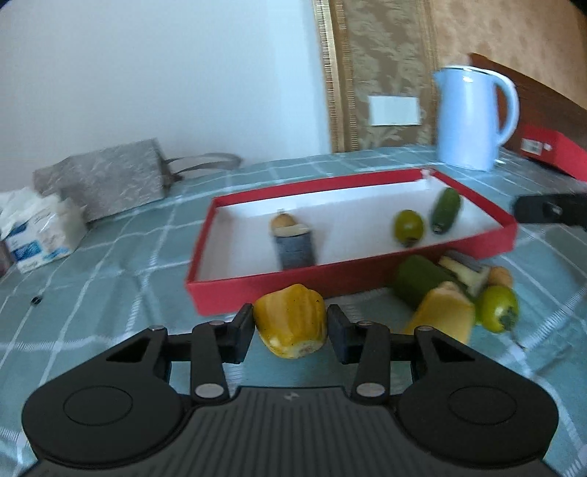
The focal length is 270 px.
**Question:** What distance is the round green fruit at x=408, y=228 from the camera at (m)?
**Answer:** About 0.25 m.

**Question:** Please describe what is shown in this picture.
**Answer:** A black gripper is positioned around a rounded object above a table with a checked covering, on which there are a divided tray, several items resembling fruit and vegetables, and a jug.

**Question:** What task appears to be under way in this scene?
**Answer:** The gripper appears to be picking up or placing a fruit-like object near a tray.

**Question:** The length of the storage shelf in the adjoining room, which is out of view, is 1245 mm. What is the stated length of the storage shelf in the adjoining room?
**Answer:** The stated length of the storage shelf is 1245 mm.

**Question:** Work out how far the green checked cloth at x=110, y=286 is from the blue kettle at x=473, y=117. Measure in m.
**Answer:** About 0.69 m.

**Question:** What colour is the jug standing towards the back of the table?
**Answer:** The jug is light blue.

